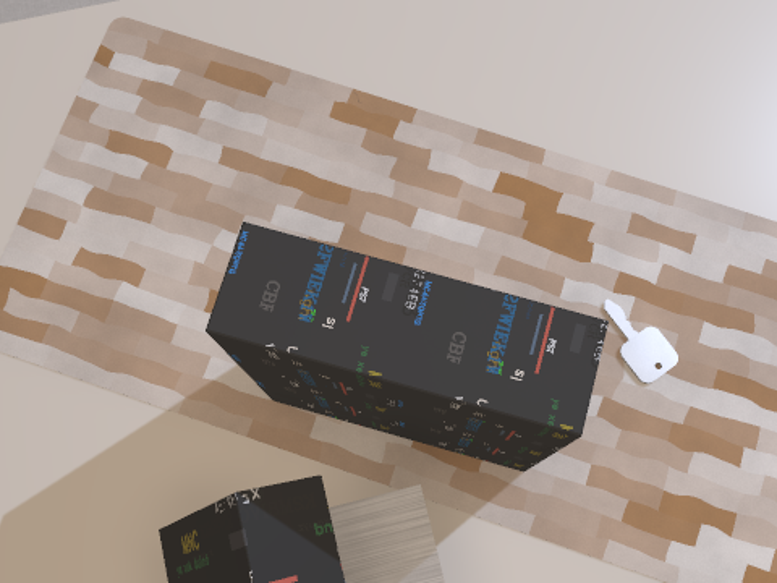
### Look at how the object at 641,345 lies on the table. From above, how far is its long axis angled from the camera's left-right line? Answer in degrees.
55 degrees

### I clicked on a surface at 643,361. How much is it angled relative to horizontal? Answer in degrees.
0 degrees

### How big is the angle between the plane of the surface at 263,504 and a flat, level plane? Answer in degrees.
30 degrees

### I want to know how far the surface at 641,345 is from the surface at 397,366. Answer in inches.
9.3 inches

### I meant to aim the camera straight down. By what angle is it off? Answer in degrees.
15 degrees

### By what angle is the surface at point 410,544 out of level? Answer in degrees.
0 degrees

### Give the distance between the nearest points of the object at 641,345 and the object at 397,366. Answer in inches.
2.0 inches

